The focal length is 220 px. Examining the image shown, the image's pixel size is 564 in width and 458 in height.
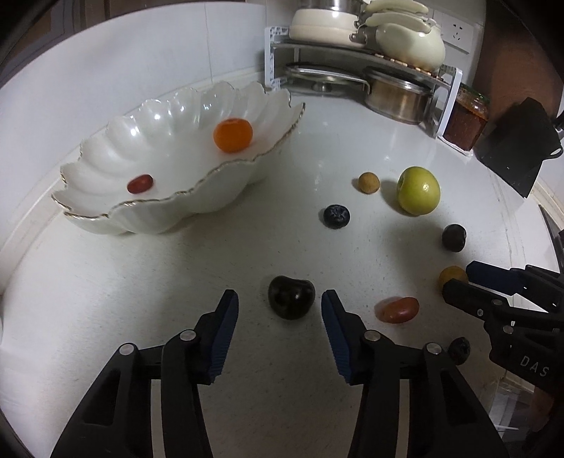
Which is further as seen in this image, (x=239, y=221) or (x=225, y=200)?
(x=239, y=221)

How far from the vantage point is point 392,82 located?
290mm

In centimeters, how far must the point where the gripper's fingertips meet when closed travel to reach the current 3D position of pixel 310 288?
1.9

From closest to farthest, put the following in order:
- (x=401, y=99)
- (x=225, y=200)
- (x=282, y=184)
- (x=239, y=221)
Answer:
(x=225, y=200) < (x=239, y=221) < (x=282, y=184) < (x=401, y=99)

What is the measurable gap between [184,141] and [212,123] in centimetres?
4.9

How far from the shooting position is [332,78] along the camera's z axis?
0.346 meters

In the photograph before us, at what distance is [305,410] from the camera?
0.324 feet

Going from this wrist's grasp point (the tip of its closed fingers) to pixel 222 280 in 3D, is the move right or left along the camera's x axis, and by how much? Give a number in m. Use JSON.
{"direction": "left", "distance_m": 0.041}

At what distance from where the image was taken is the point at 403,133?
1.052 ft

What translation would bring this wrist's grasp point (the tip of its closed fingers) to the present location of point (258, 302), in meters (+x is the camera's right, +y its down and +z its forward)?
(-0.014, 0.008, 0.012)

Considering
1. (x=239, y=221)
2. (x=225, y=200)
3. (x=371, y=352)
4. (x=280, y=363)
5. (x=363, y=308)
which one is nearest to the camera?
(x=371, y=352)

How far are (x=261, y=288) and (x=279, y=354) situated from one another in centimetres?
4.8

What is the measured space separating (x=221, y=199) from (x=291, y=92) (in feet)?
1.411

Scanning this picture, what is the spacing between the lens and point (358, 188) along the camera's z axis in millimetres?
213

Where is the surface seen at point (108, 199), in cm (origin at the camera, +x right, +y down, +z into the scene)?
(-19.1, -4.4, 18.3)

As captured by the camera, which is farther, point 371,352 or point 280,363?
point 280,363

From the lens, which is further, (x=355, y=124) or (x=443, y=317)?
(x=355, y=124)

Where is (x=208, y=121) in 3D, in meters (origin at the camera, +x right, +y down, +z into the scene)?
(-0.106, -0.174, 0.275)

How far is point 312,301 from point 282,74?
1.750 feet

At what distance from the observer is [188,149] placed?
0.250 metres

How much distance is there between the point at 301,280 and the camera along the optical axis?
12.9 cm

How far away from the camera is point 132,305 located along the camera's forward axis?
0.135 meters

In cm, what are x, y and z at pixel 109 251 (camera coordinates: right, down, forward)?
(-16.6, 1.2, 16.3)

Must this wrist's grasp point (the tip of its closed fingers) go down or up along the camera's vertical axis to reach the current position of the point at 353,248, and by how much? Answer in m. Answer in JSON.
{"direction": "up", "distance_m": 0.027}

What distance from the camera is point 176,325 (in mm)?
129

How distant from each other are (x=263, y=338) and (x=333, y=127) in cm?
31.1
